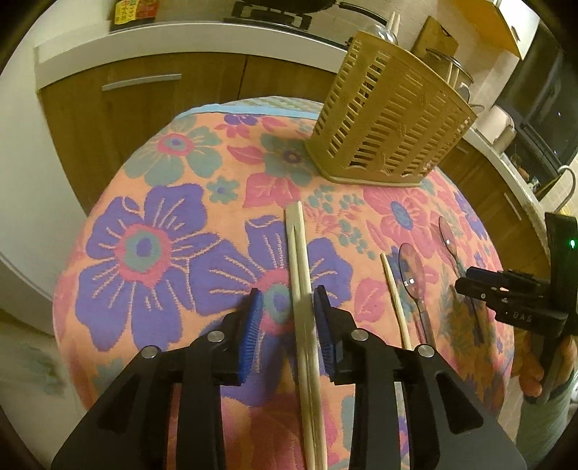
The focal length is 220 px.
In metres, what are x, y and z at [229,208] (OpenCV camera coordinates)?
(-0.044, -0.024, 0.159)

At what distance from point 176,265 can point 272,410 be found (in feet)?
0.338

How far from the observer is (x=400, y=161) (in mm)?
214

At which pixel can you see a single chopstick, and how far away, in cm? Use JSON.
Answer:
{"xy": [396, 296], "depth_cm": 16.1}

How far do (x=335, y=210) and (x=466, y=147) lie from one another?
2.823 feet

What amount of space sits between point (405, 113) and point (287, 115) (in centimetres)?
16.6

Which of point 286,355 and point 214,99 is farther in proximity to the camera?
point 214,99

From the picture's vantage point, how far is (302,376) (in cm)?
11.2

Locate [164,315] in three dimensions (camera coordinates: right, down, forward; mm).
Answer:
(-71, 43, 107)

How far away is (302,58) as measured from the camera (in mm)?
279

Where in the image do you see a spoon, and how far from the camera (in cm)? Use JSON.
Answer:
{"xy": [413, 278], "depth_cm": 18.2}

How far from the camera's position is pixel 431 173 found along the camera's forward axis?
338 millimetres

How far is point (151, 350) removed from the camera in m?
0.065

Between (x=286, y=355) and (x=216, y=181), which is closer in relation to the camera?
(x=286, y=355)

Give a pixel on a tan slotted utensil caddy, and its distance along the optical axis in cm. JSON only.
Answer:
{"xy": [391, 119], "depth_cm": 16.0}

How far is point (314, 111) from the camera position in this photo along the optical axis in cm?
30.7

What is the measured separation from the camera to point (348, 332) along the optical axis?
82mm

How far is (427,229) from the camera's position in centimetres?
23.3

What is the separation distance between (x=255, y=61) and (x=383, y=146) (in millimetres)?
263
